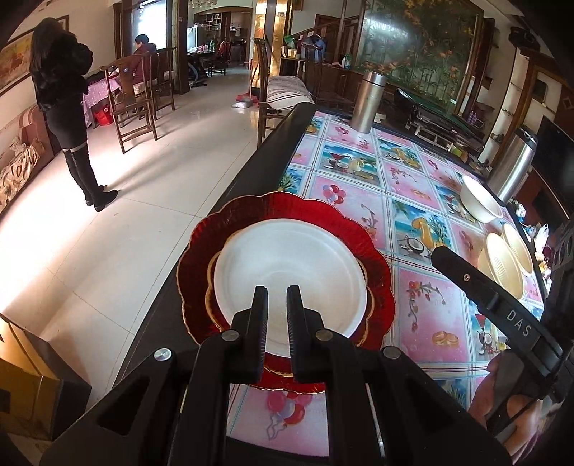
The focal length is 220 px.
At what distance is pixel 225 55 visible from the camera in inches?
161.02

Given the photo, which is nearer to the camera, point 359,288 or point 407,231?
point 359,288

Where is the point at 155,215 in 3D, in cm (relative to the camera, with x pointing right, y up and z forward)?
(-78.1, 12.3, 128.2)

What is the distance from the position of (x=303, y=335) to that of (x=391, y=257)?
24.5 centimetres

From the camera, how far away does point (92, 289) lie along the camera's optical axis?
2.969ft

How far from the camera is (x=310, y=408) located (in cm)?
14.7

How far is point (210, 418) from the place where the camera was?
0.040 meters

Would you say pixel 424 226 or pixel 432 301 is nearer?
pixel 432 301

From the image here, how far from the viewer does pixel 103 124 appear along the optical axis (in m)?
2.349

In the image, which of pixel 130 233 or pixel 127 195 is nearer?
pixel 130 233

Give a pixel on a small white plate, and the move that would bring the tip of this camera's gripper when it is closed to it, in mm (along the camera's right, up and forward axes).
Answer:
(287, 276), offset (11, -2, 61)

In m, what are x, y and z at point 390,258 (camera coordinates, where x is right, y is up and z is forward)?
(0.157, -0.033, 0.273)

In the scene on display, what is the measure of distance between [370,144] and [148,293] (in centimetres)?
112.8

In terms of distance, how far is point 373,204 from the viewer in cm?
34.3

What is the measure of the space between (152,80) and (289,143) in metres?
2.772

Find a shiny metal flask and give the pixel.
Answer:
[513,169]

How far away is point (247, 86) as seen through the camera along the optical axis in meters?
3.527

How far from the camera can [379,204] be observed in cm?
34.5

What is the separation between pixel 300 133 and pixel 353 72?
2.913 meters
